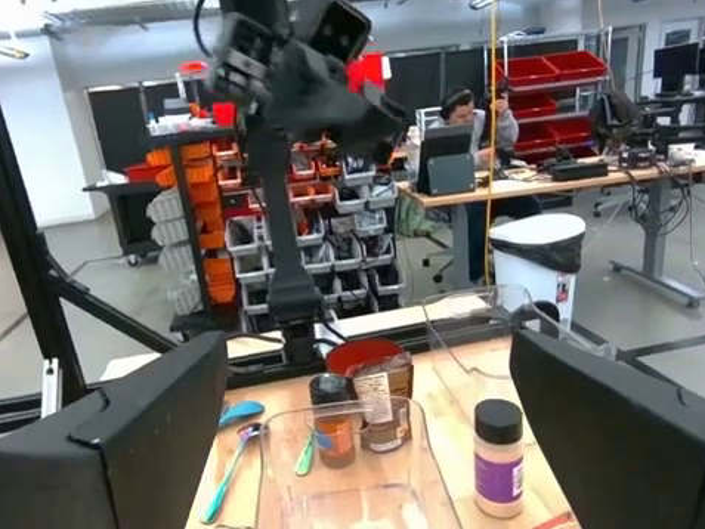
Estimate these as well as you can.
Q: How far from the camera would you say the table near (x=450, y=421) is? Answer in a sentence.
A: The camera is separated from the table near (x=450, y=421) by 63.5 cm.
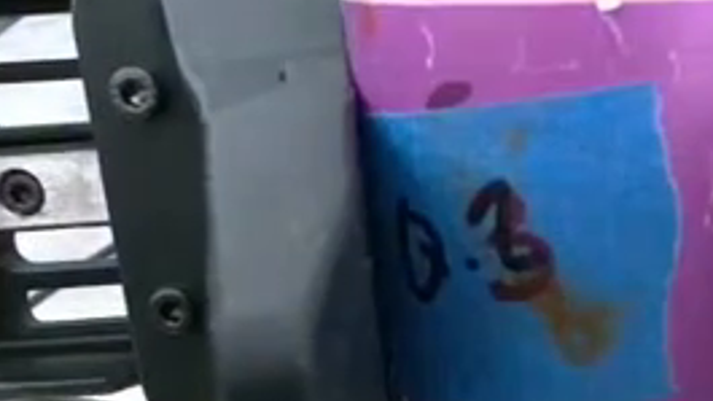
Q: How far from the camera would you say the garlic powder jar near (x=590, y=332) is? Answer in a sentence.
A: The camera is separated from the garlic powder jar near (x=590, y=332) by 6.5 cm.
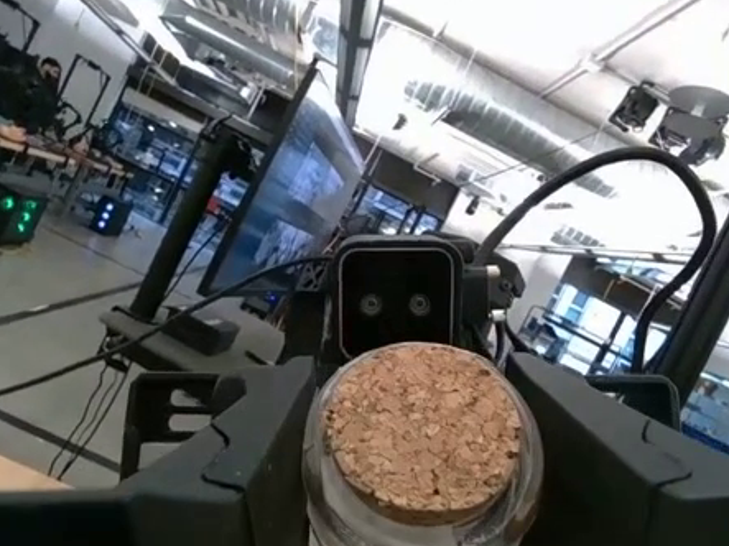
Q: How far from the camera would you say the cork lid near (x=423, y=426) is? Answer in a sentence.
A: The camera is separated from the cork lid near (x=423, y=426) by 8.1 cm.
